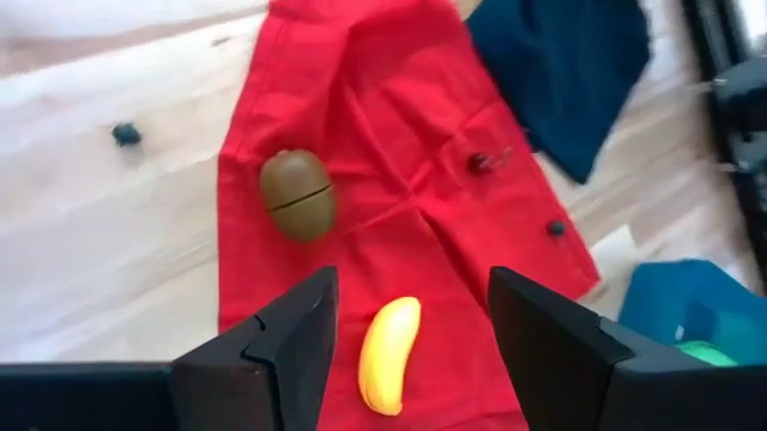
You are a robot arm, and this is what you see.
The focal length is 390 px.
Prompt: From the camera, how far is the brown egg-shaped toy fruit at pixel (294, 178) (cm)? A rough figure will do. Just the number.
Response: 26

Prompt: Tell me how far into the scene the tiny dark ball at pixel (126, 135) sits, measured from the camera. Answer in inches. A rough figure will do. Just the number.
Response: 10

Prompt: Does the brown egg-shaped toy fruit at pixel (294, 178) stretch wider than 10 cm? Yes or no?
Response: no

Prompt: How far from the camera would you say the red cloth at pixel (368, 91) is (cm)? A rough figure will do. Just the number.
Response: 32

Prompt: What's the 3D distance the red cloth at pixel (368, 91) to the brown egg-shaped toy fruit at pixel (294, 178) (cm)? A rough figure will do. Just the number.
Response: 11

